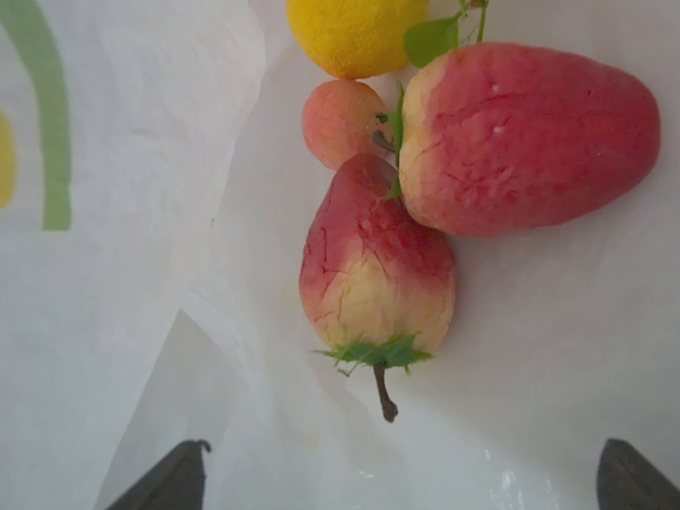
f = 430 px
> Next: the yellow fruit @ (351, 9) or the small strawberry @ (375, 264), which is closer to the camera?
The small strawberry
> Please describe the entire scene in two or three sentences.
Several artificial fruits are grouped together on a white, sheet-like surface: two red and cream strawberries, a small pinkish-orange round fruit and a partly visible yellow fruit. Green and yellow printed shapes appear at the left, and dark gripper tips are visible at the lower edges of the image.
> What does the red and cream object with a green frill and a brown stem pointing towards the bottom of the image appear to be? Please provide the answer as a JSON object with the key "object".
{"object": "artificial strawberry"}
> Distance of the pink ball @ (342, 122) relative to the yellow fruit @ (351, 9), in metres?
0.041m
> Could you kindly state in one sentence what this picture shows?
The picture shows a small group of artificial fruits resting on a white surface, viewed from above between the tips of a gripper.
> The small strawberry @ (375, 264): how wide, in metres?
0.053m
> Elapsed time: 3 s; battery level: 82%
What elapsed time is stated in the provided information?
3 seconds
